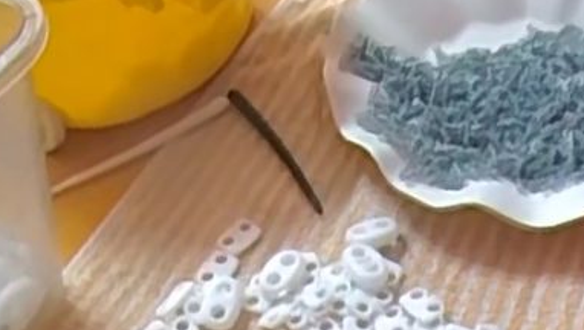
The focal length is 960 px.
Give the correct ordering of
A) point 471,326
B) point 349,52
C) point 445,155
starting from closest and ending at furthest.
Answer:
point 471,326 → point 445,155 → point 349,52

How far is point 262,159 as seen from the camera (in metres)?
0.436

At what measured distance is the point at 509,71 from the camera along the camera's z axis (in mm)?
444

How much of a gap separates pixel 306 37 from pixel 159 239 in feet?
0.472

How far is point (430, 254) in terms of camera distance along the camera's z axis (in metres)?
0.394

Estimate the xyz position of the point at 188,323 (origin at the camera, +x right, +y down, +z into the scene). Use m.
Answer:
(-0.040, 0.062, 0.376)

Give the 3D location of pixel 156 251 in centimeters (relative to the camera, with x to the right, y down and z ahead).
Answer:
(-5.8, 3.7, 40.8)

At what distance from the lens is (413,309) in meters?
0.373

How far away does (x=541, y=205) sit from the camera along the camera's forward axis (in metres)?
0.386

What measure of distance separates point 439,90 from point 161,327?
0.166 metres

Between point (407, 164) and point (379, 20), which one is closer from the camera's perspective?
point (407, 164)

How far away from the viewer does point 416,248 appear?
1.300 ft

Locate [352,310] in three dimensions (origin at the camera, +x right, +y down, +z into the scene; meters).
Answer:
(0.023, 0.057, 0.374)

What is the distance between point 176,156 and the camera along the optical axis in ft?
1.450

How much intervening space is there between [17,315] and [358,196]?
0.150m

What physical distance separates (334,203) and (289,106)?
2.42 inches

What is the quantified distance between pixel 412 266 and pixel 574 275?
0.208 feet

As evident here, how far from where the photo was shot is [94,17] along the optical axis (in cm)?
38.4

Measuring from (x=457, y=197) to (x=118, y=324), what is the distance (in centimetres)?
14.5

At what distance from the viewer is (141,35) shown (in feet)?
1.315

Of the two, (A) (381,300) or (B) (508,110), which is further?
(B) (508,110)

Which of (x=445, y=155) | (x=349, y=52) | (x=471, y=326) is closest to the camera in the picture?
(x=471, y=326)

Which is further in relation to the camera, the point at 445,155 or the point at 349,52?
the point at 349,52
